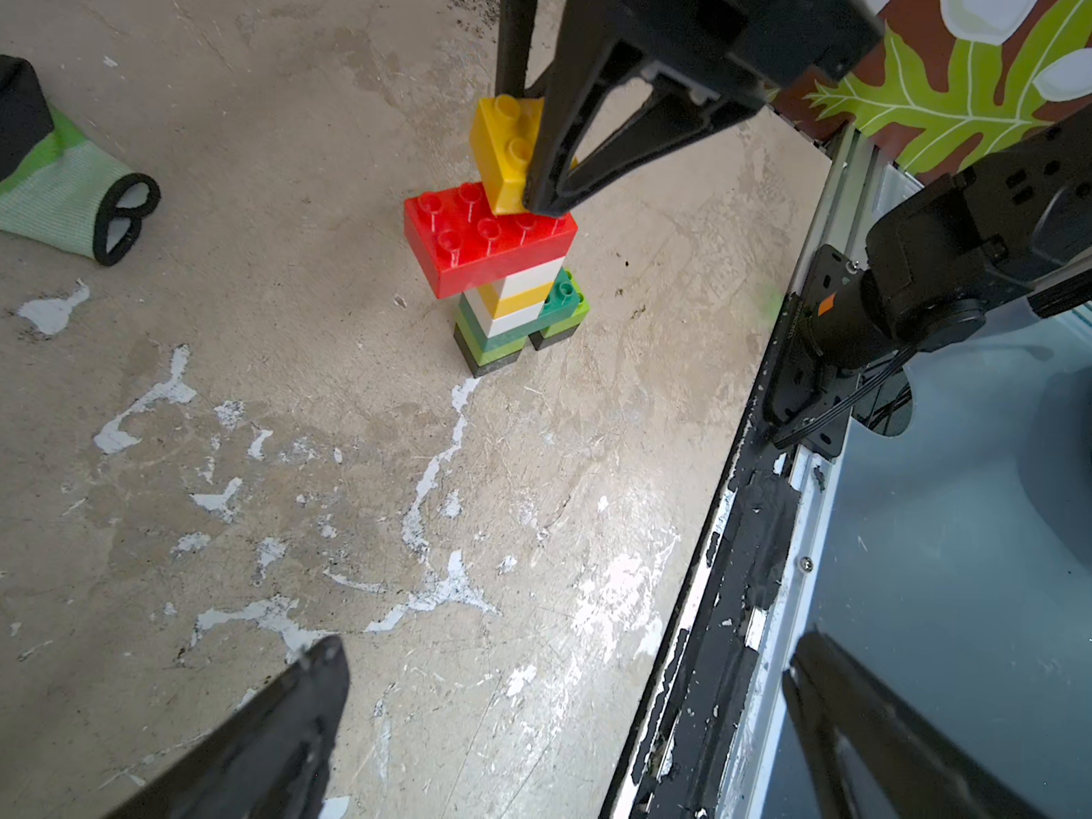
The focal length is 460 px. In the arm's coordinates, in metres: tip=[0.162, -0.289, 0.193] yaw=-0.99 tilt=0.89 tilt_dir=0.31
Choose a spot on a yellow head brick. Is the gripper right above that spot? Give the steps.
Yellow head brick: at (504, 132)
Spot straight below the gripper: (476, 622)
Error right in the picture ≈ -0.021 m, ignoring height (the point only appears right of the landing spot because of the viewpoint)
Error up in the picture ≈ 0.152 m
Picture right, in the arm's axes = (cos(yaw), sin(yaw)) = (cos(-0.99), sin(-0.99)) = (0.549, -0.836)
Picture up, in the arm's axes = (-sin(yaw), cos(yaw)) = (0.836, 0.549)
Move = error right * picture right + error up * picture up = -0.021 * (0.549, -0.836) + 0.152 * (0.836, 0.549) = (0.116, 0.101) m
Goal = tip + move = (0.162, -0.289) + (0.116, 0.101) = (0.278, -0.188) m
Distance to move = sqrt(0.116^2 + 0.101^2) = 0.154 m
Lined up (within 0.02 m)? 0.154 >= 0.02, so no
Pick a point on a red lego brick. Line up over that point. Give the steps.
Red lego brick: at (472, 246)
Spot straight below the gripper: (476, 622)
Error right in the picture ≈ -0.027 m
Error up in the picture ≈ 0.128 m
Picture right, in the arm's axes = (cos(yaw), sin(yaw)) = (cos(-0.99), sin(-0.99)) = (0.549, -0.836)
Picture up, in the arm's axes = (-sin(yaw), cos(yaw)) = (0.836, 0.549)
Move = error right * picture right + error up * picture up = -0.027 * (0.549, -0.836) + 0.128 * (0.836, 0.549) = (0.092, 0.093) m
Goal = tip + move = (0.162, -0.289) + (0.092, 0.093) = (0.254, -0.196) m
Distance to move = sqrt(0.092^2 + 0.093^2) = 0.131 m
Lined up already (within 0.02 m)? 0.131 >= 0.02, so no
